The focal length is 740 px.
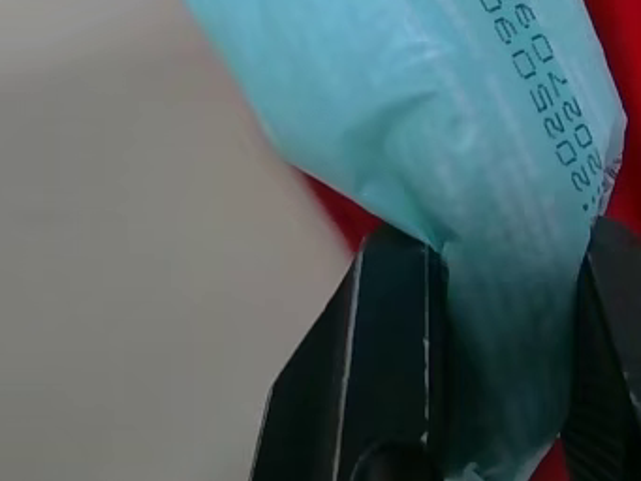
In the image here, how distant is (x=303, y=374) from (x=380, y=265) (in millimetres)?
13

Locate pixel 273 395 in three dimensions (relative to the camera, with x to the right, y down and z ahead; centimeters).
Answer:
(-0.4, 1.3, 6.6)

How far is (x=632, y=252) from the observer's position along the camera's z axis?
0.231 ft

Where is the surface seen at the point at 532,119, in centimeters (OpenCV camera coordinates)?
(2.1, -1.2, 7.1)

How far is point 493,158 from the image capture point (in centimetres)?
7.1

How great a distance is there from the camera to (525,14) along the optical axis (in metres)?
0.074

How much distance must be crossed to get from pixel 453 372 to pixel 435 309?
12 millimetres

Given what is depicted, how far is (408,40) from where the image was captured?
0.073m

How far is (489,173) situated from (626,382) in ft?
0.076

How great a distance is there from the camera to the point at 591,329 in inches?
2.59

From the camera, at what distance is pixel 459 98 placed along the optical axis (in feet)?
0.234

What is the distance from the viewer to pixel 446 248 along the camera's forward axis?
0.236 ft

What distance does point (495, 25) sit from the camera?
0.241 feet

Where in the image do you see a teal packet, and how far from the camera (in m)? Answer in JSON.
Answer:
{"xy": [405, 21], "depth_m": 0.073}
